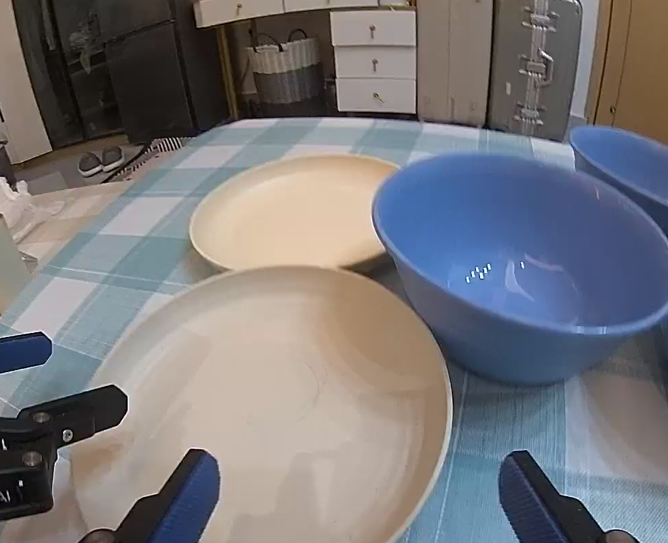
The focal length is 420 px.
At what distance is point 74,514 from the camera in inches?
6.37

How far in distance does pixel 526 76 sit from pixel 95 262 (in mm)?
1630

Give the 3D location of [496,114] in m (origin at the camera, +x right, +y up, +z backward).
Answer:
(0.653, 0.681, -1.563)

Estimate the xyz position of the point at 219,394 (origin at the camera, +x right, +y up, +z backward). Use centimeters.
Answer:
(-6.3, -6.5, -21.4)

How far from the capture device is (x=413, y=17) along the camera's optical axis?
1.419 meters

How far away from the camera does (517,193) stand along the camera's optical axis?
0.825 ft

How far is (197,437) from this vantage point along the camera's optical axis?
193 millimetres

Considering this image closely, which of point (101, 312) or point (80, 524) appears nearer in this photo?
point (80, 524)

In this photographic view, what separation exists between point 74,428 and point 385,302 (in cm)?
16.3

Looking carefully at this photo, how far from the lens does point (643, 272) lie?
175mm

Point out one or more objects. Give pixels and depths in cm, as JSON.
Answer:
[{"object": "blue bowl", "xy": [523, 265], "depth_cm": 25.1}]

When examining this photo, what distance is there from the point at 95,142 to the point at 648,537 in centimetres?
288.3

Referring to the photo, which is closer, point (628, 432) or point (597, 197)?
point (628, 432)

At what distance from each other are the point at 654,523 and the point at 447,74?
171.6cm

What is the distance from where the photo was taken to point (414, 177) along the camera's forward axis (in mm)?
245

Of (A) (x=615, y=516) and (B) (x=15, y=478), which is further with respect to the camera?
(A) (x=615, y=516)

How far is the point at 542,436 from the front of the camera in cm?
18.2

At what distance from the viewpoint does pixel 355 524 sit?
0.147 meters
